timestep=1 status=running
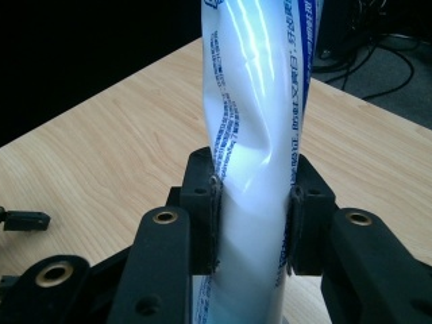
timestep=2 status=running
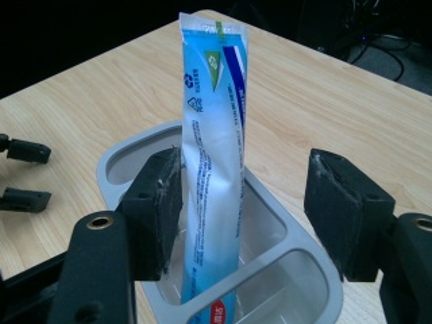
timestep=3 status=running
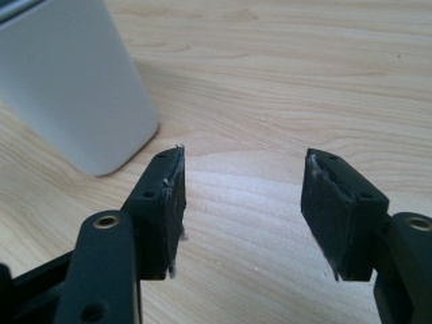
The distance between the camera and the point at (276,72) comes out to 24.0 centimetres.
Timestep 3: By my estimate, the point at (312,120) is 20.0 centimetres from the camera.
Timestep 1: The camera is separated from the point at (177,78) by 47.4 centimetres.
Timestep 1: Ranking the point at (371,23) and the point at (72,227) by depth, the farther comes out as the point at (371,23).
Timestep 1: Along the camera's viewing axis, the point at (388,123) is 36.5 centimetres out.
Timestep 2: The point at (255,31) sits 50.9 centimetres from the camera.
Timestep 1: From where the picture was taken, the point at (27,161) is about 39.3 centimetres away.
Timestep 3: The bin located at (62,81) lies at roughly 15.5 centimetres from the camera.
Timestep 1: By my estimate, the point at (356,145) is 34.8 centimetres from the camera.
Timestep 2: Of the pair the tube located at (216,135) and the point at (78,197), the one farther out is the point at (78,197).
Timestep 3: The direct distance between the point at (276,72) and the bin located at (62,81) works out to 15.9 centimetres.
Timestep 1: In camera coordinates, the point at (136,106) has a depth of 44.1 centimetres.
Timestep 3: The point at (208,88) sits 24.7 centimetres from the camera.
